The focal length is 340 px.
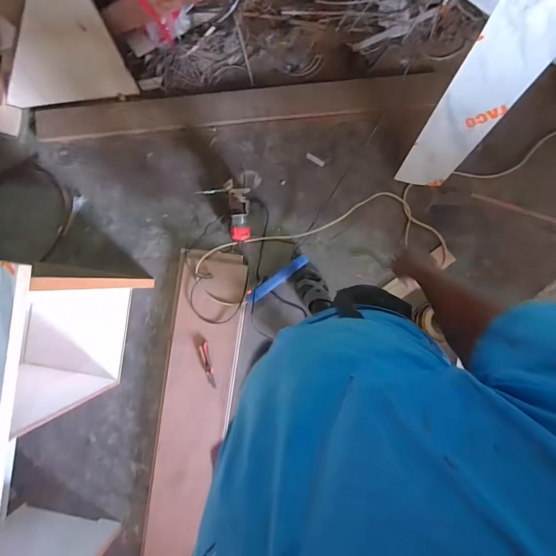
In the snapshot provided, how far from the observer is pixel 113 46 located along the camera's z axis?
4.494 feet

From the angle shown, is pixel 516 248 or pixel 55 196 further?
pixel 55 196

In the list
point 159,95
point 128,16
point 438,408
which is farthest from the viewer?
point 159,95

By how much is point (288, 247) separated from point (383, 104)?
775 mm

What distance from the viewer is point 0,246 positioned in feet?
5.182

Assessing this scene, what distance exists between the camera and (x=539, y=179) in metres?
1.541

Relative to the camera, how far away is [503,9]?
752mm

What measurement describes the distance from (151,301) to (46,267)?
0.548 metres

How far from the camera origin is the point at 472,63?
0.873 m

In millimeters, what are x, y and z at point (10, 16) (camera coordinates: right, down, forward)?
(-1135, -1108, 1450)

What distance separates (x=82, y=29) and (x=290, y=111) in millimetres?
852

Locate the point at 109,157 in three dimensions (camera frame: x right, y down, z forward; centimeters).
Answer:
(-75.1, -53.7, 151.9)

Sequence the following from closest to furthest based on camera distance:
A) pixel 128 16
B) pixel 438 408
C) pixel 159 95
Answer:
pixel 438 408 < pixel 128 16 < pixel 159 95

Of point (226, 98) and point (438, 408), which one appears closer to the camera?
point (438, 408)

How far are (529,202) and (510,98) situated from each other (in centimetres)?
85.0

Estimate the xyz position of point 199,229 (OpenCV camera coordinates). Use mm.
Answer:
(-339, -211, 1481)

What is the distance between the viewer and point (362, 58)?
1.424 metres

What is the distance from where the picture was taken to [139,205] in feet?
4.969

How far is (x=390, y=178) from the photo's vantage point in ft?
4.685

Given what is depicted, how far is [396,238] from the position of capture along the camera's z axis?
139.7 cm

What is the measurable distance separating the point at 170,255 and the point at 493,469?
1.504 m

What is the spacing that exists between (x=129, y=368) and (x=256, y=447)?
143.6 centimetres

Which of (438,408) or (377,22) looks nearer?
(438,408)
